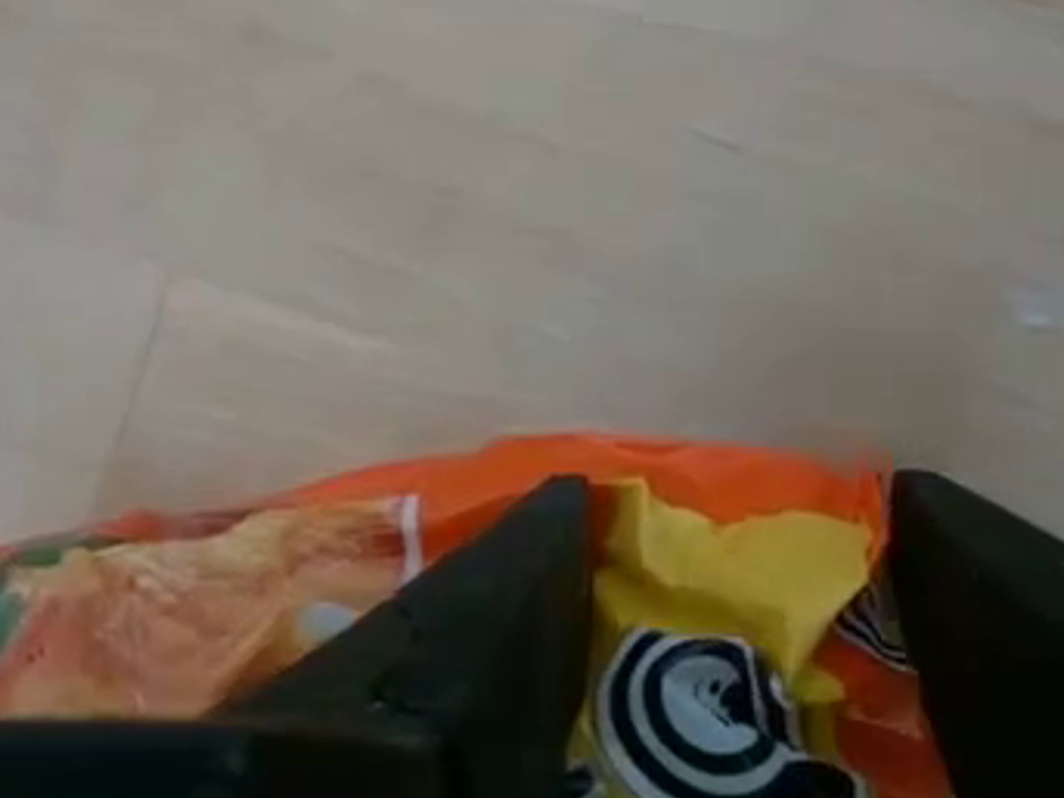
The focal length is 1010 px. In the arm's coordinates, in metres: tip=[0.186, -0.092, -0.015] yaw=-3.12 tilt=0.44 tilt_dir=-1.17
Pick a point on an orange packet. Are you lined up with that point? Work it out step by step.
Orange packet: at (262, 616)
Where the gripper would land: (733, 511)
Offset right in the picture ≈ -0.039 m
Offset up in the picture ≈ -0.006 m
Picture right, in the arm's axes = (cos(yaw), sin(yaw)) = (cos(-3.12), sin(-3.12)) = (-1.000, -0.022)
Picture up, in the arm's axes = (-sin(yaw), cos(yaw)) = (0.022, -1.000)
Move = offset right × picture right + offset up × picture up = -0.039 × (-1.000, -0.022) + (-0.006) × (0.022, -1.000) = (0.039, 0.007) m
New position = tip + move = (0.186, -0.092) + (0.039, 0.007) = (0.225, -0.085) m
Length of the move = √(0.039² + 0.007²) = 0.040 m
Lined up (within 0.02 m)? 0.040 ≥ 0.02, so no
